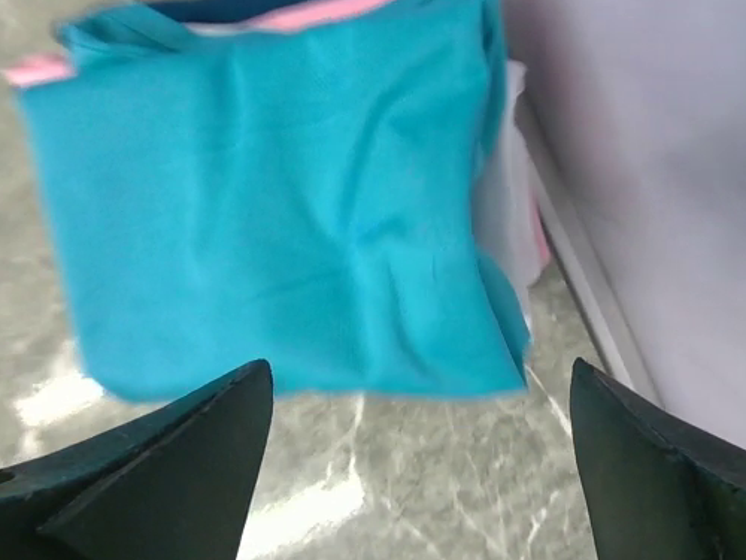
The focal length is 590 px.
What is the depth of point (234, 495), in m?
0.123
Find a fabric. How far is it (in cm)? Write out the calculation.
Position in the image: (345, 135)
Edges: (259, 31), (286, 391)
Apparent size = √((286 − 259)² + (391 − 31)²) = 361 px
Actual size ≈ 16.8 cm
Depth = focal length × actual size ÷ apparent size = 590 × 16.8 ÷ 361 = 27.5 cm
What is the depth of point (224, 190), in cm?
26.5
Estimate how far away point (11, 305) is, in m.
0.379
